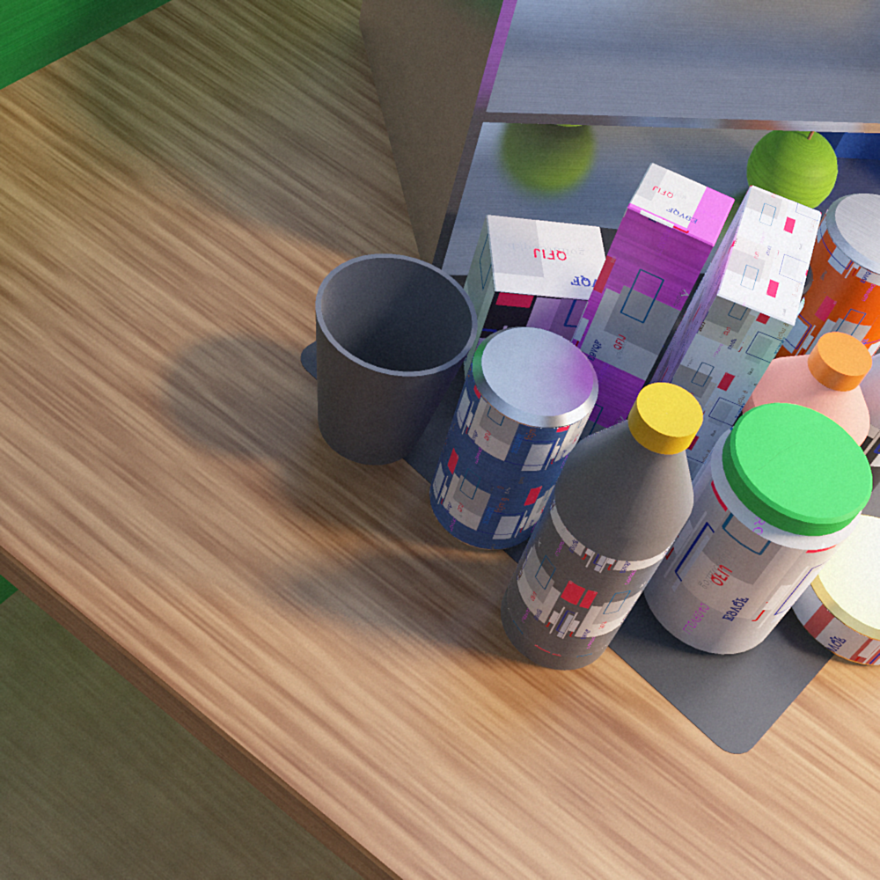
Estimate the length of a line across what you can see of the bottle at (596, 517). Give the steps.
Physical span ≈ 6.1 cm
Endpoints: (552, 490), (662, 558)
Apparent span = √((662 − 552)² + (558 − 490)²) = 129 px
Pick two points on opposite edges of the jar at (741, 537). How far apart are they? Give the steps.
Physical span ≈ 14.6 cm
Endpoints: (667, 628), (836, 423)
Apparent span = √((836 − 667)² + (628 − 423)²) = 266 px
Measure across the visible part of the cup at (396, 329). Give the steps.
Physical span ≈ 11.8 cm
Endpoints: (395, 254), (399, 459)
Apparent span = √((399 − 395)² + (459 − 254)²) = 205 px
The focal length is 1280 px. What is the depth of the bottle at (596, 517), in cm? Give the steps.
Depth = focal length × physical span / apparent span = 1280 × 6.1 / 129 = 60.5 cm
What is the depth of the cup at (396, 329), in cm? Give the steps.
Depth = focal length × physical span / apparent span = 1280 × 11.8 / 205 = 73.7 cm
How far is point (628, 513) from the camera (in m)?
0.579
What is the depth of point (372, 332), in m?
0.747
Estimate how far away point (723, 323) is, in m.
0.630
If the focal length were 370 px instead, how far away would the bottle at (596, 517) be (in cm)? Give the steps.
Depth = focal length × physical span / apparent span = 370 × 6.1 / 129 = 17.5 cm
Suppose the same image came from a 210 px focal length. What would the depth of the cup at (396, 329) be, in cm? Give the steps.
Depth = focal length × physical span / apparent span = 210 × 11.8 / 205 = 12.1 cm
